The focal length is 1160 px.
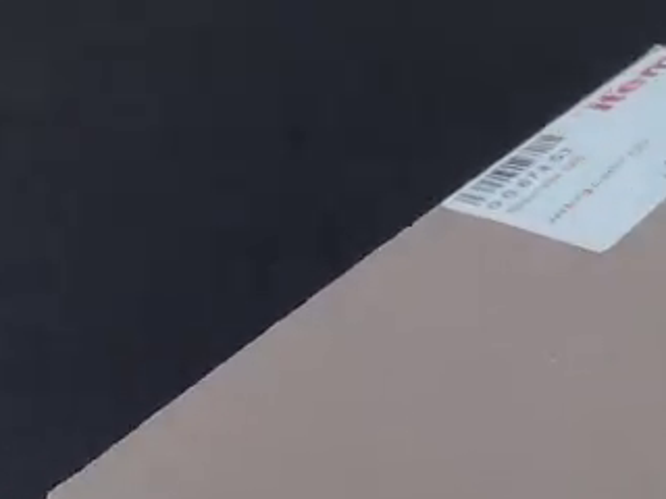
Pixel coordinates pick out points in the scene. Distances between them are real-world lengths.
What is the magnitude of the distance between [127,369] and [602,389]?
15.0cm

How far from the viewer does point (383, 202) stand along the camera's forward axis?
0.325 metres

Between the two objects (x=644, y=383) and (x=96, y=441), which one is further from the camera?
(x=96, y=441)

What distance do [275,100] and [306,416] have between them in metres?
0.198

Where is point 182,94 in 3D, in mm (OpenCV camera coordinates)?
(-44, -45, 331)

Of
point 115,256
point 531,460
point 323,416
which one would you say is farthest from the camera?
point 115,256

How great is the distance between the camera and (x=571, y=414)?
0.575ft

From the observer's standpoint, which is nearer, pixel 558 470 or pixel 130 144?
pixel 558 470

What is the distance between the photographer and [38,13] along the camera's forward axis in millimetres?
337

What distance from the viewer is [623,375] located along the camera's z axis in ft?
0.586

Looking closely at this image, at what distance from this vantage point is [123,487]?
0.172m

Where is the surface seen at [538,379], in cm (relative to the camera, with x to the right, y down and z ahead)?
(3.3, 2.1, 18.5)

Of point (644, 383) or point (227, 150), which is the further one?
point (227, 150)

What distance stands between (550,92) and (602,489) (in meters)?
0.209

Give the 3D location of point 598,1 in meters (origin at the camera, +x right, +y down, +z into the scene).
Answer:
(0.088, -0.085, 0.371)

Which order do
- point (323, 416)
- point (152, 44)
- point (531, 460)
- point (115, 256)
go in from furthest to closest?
point (152, 44) → point (115, 256) → point (531, 460) → point (323, 416)

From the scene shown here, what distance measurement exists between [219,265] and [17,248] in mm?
56

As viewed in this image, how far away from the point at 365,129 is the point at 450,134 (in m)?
0.026

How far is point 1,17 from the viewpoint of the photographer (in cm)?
33.5

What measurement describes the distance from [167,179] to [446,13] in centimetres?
10.7

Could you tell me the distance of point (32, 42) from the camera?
13.08 inches

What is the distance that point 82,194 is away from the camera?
312 mm

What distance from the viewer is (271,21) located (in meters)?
0.347
